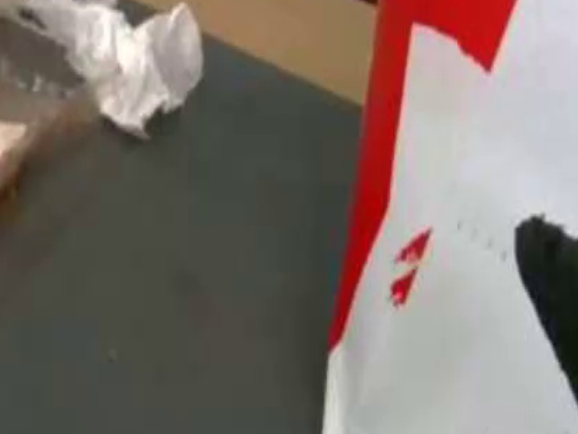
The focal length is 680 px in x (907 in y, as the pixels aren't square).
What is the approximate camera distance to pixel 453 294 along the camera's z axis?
23.4cm

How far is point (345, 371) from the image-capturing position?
0.894 ft

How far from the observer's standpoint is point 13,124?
0.369 metres

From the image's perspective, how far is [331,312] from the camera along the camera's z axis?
0.357m

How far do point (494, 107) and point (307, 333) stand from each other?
145mm

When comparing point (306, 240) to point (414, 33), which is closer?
point (414, 33)

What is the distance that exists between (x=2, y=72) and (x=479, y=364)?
1.024 ft

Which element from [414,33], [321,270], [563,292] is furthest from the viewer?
[321,270]

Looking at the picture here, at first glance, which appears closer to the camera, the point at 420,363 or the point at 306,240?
the point at 420,363

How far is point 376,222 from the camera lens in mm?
262

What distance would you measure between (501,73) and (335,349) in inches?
4.31

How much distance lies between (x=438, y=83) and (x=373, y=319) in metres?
0.066

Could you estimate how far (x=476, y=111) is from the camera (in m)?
0.225

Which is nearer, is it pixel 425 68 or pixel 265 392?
pixel 425 68

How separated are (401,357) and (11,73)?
0.936ft

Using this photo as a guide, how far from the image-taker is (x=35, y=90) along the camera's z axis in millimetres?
405

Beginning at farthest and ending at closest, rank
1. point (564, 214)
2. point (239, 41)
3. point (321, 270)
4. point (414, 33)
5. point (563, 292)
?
point (239, 41), point (321, 270), point (414, 33), point (564, 214), point (563, 292)

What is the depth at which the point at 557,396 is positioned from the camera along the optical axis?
0.222 meters

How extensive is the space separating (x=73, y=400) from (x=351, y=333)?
11.1cm

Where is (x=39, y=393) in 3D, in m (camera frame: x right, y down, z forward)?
(-0.097, 0.052, 0.256)

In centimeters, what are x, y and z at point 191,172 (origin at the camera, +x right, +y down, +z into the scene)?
(-5.9, -2.0, 40.7)

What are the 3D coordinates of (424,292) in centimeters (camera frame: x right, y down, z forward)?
(4.4, 1.9, 23.9)

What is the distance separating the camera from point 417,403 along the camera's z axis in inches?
9.63
